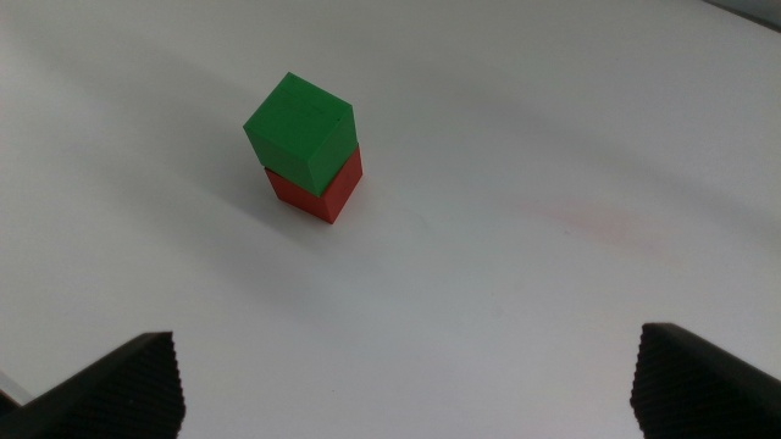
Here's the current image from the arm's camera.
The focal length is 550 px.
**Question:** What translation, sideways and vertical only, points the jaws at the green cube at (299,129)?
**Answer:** 64 mm to the left, then 4 mm up

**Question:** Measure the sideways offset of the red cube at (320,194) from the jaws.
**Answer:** 57 mm to the left

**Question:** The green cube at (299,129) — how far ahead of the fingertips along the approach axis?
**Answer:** 236 mm

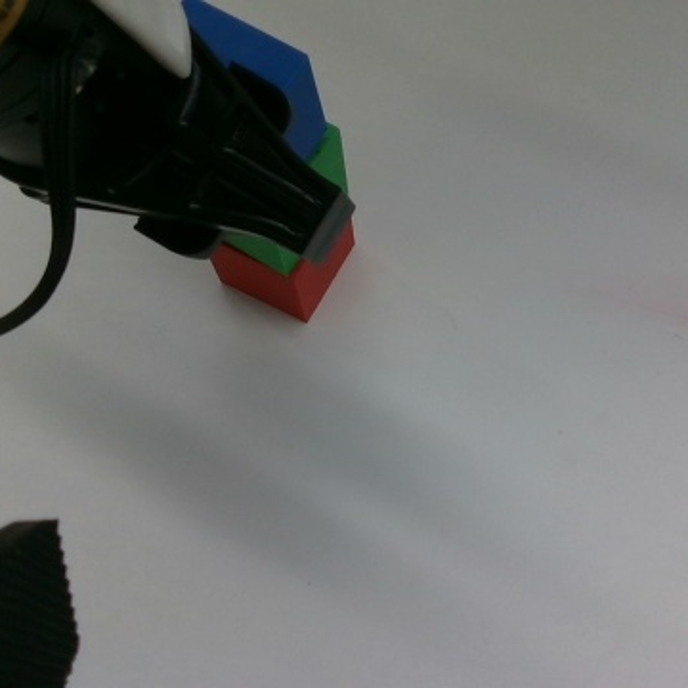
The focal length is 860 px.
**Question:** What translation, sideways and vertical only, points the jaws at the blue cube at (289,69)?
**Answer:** 46 mm to the left, then 55 mm up

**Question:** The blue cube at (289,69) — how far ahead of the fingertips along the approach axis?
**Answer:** 211 mm

